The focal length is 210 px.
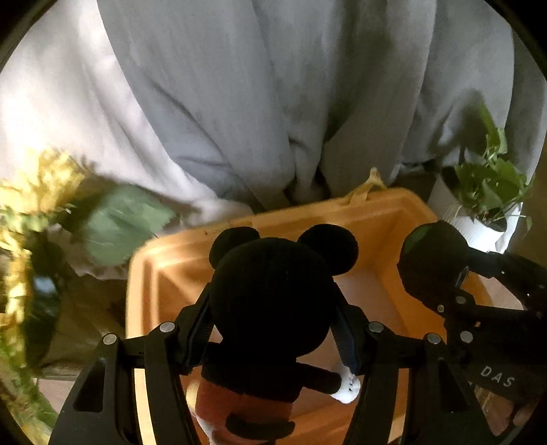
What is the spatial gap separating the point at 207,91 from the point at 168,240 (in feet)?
0.424

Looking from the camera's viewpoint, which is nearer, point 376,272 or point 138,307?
point 138,307

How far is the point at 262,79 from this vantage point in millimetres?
138

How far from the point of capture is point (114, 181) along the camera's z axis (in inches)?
6.54

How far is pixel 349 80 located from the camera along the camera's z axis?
165 millimetres

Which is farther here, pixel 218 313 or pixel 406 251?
pixel 406 251

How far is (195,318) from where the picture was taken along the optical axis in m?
0.078

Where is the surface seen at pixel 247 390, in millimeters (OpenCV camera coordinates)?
(-10, 65, 68)

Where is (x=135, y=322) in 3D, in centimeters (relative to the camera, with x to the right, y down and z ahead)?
(-9.4, 6.2, 11.4)

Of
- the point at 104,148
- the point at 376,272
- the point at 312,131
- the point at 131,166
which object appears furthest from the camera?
the point at 376,272

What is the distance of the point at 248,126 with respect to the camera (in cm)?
17.7

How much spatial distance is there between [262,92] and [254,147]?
61 millimetres

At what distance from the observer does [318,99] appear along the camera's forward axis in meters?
0.182

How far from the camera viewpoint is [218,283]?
0.087m

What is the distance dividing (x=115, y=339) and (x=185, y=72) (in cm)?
18.4

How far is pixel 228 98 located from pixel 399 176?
349mm

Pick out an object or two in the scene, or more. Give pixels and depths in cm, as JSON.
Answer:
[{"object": "mouse plush", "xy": [273, 298], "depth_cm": 8.3}]

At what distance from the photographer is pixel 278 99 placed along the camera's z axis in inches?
6.70
